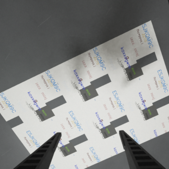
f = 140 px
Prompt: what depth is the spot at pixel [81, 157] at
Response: 28.2 cm

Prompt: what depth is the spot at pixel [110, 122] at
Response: 26.2 cm

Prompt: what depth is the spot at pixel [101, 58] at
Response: 23.1 cm

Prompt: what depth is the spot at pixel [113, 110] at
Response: 25.6 cm

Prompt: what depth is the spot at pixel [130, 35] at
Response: 22.1 cm

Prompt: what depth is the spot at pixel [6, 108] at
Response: 25.5 cm

